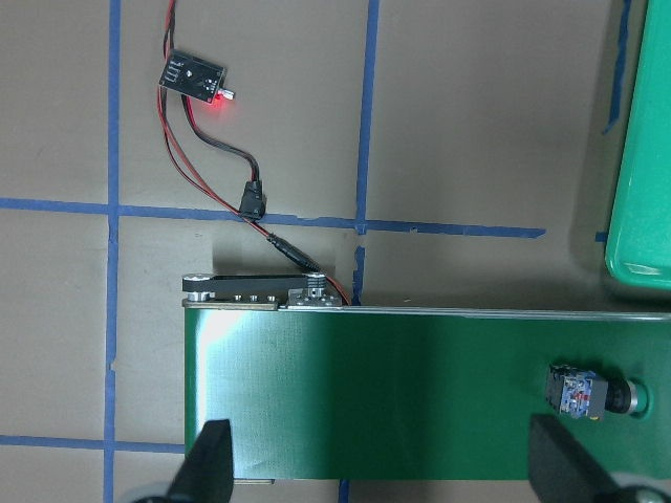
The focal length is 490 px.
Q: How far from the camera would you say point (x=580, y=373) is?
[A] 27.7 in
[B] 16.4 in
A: B
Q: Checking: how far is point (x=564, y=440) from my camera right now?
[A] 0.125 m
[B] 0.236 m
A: A
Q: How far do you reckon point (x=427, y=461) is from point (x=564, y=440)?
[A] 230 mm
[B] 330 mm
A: B
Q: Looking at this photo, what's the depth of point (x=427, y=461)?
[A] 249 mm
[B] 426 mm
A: B
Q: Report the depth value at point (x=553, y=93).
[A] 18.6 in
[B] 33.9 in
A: A
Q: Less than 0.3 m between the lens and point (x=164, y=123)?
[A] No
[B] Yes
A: A
